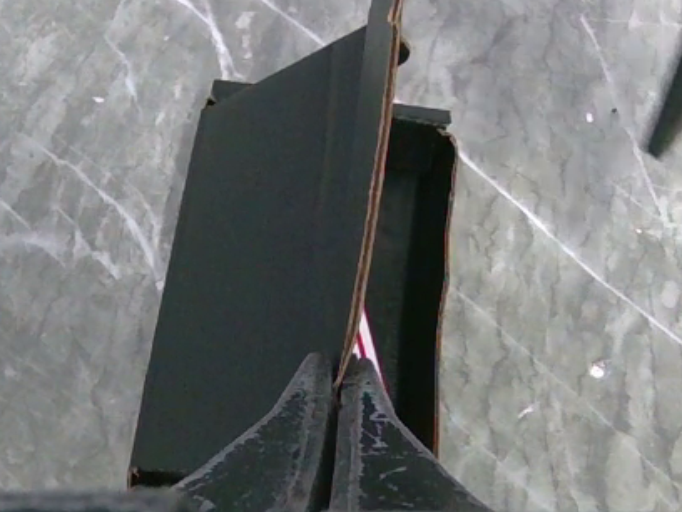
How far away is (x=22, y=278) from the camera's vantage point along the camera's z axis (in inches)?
9.46

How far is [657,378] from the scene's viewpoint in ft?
0.79

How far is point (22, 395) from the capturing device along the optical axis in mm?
227

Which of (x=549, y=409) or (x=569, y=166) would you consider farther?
(x=569, y=166)

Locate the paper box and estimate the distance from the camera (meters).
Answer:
(253, 266), 0.188 meters

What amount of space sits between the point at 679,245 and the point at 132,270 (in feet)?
0.63

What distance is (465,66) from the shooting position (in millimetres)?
279

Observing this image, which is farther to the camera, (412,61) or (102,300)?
(412,61)

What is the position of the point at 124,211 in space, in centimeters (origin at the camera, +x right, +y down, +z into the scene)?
(-7.3, -1.5, 25.0)

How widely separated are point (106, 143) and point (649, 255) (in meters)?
0.20

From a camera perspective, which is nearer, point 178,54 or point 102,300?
point 102,300

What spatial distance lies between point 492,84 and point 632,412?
0.13 meters

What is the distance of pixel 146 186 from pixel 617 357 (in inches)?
6.79

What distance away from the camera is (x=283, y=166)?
188mm

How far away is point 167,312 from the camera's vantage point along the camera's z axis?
0.734 feet

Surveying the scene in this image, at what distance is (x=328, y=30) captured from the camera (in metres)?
0.28

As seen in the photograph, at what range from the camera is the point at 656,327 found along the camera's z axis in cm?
24.6

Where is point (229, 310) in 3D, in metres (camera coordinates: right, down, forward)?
(-0.029, 0.015, 0.193)
